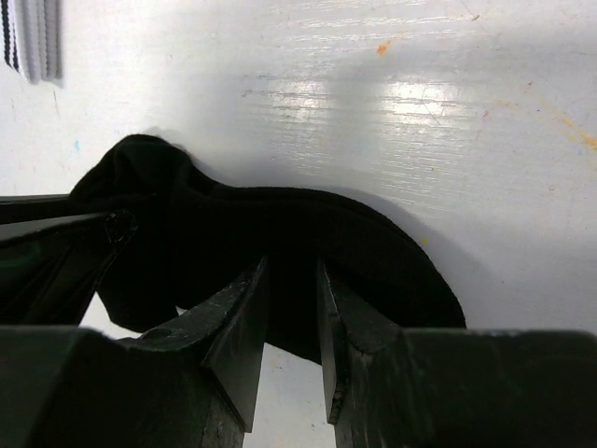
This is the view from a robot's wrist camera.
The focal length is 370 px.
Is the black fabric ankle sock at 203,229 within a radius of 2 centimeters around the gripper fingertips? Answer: no
